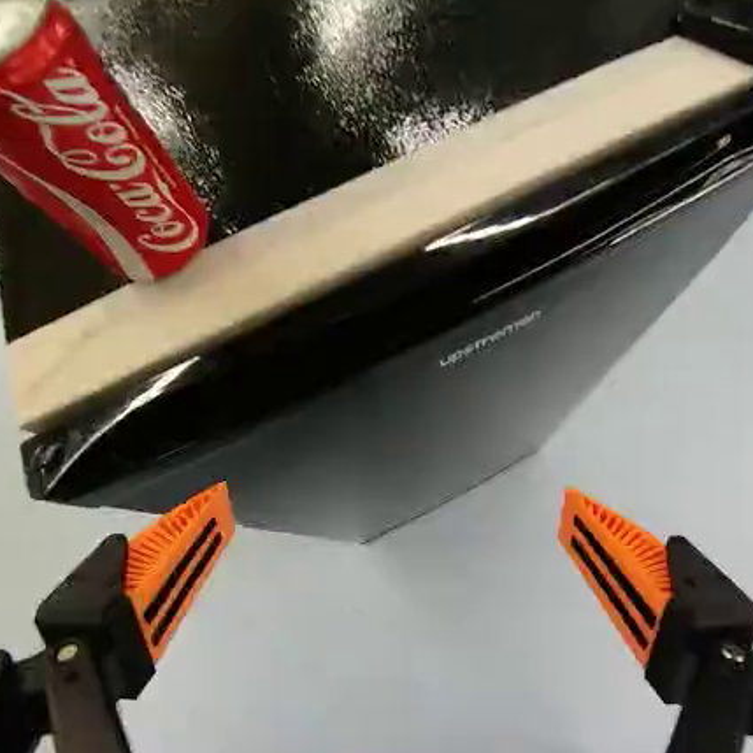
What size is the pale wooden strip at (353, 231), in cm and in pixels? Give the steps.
Real size ≈ 43.9 cm
Edges: (11, 392), (728, 56)
Apparent size = √((728 − 11)² + (392 − 56)²) = 792 px
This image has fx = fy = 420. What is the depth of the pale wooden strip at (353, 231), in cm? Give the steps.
Distance from the camera = focal length × real size ÷ apparent size = 420 × 43.9 ÷ 792 = 23.3 cm
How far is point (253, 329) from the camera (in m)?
0.216
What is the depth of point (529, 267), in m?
0.227
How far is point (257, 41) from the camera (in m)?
0.293
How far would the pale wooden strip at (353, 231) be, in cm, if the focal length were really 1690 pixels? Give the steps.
Distance from the camera = focal length × real size ÷ apparent size = 1690 × 43.9 ÷ 792 = 93.7 cm
